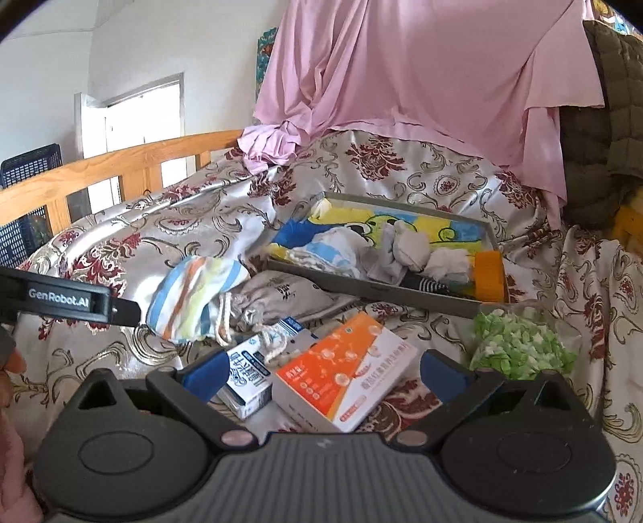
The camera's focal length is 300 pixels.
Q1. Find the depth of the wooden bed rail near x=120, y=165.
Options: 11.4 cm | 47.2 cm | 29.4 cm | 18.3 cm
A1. 47.2 cm

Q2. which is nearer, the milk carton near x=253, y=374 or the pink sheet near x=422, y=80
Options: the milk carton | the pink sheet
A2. the milk carton

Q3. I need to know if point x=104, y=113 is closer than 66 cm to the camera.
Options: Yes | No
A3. No

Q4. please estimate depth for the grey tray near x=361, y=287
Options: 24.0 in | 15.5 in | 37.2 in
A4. 15.5 in

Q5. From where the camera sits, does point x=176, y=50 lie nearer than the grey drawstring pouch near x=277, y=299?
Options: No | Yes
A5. No

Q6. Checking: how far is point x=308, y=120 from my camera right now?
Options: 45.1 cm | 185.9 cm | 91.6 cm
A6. 91.6 cm

